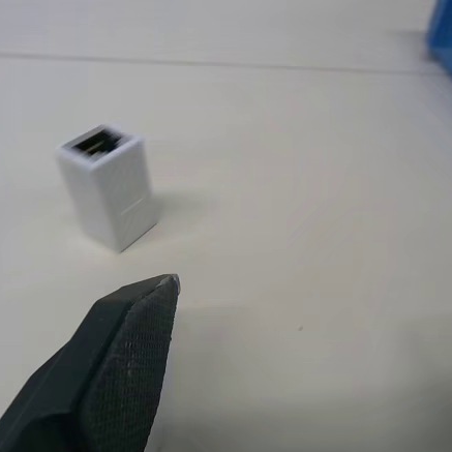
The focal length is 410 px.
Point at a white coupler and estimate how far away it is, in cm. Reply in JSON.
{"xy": [109, 187], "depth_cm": 12.8}
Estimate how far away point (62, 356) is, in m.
0.064
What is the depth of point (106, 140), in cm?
13.4
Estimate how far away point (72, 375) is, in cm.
6.1
